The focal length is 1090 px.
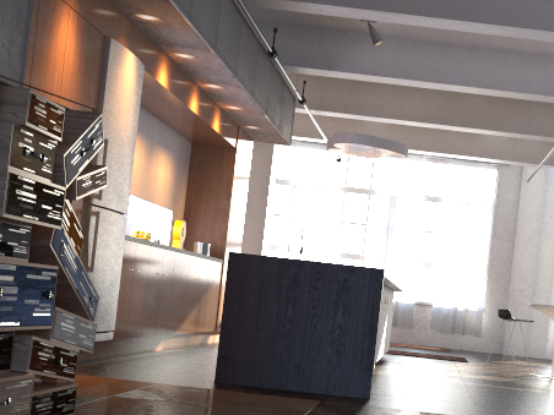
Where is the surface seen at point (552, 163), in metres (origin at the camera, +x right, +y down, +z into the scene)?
(4.77, -0.80, 18.63)

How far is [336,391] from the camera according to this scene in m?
7.89

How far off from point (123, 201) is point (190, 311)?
10.9 ft

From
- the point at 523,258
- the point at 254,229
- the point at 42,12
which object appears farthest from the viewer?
the point at 523,258

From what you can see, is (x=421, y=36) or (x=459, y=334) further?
(x=459, y=334)

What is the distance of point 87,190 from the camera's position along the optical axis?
167 inches

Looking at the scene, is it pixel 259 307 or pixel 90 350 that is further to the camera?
pixel 259 307

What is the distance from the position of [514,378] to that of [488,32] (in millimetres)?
4289

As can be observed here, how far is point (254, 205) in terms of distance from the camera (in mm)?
19184

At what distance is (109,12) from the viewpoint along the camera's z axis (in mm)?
8493

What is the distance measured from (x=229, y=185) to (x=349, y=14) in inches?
144

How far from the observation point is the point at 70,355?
4.32 m

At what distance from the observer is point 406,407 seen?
24.6ft

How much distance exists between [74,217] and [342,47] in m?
9.38

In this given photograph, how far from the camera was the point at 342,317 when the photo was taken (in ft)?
26.0

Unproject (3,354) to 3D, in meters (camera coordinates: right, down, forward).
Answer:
(-0.91, 0.50, 3.80)

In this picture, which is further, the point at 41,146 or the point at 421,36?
the point at 421,36

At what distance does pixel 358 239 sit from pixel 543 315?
13.2 ft

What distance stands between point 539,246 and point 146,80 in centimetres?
1299

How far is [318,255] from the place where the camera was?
2178 centimetres

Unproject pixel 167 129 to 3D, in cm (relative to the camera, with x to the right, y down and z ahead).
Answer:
(-120, -86, 1265)

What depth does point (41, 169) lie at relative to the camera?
383 centimetres

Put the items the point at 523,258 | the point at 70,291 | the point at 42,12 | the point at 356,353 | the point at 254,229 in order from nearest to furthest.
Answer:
1. the point at 70,291
2. the point at 42,12
3. the point at 356,353
4. the point at 254,229
5. the point at 523,258
